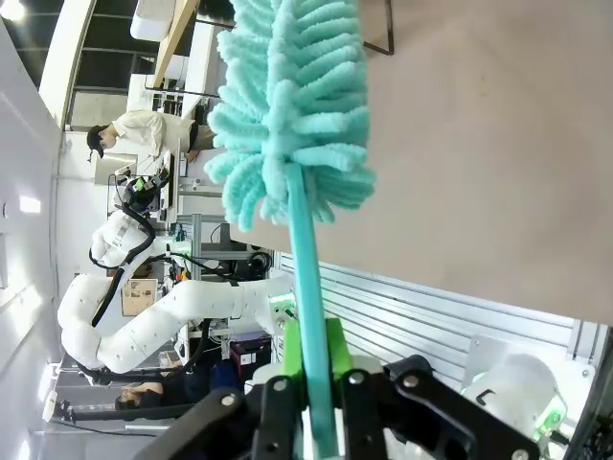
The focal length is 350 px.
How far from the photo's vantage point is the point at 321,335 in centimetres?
12.1

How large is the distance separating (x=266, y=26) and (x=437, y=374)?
0.633 metres

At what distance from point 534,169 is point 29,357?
488.9cm

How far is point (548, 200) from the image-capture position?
1.004 ft

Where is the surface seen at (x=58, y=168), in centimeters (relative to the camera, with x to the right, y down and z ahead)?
(-441.8, -121.5, 494.7)

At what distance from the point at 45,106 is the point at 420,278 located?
5440 millimetres

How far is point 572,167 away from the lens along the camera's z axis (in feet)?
0.914

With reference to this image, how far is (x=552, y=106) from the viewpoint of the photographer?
292 mm

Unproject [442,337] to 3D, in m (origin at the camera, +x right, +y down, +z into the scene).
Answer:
(0.254, 0.189, 0.592)

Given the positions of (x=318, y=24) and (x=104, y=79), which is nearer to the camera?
(x=318, y=24)

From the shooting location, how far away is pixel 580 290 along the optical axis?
0.887 feet

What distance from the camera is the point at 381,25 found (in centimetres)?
53.0

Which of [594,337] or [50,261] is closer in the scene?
[594,337]

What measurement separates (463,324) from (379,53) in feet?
1.646

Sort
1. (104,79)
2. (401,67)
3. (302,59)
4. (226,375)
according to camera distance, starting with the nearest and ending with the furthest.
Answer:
(302,59), (401,67), (226,375), (104,79)

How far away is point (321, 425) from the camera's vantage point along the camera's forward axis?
10.8 centimetres

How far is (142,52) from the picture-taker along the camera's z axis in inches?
216.73

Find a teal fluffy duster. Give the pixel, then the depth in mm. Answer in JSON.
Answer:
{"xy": [292, 106], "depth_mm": 145}
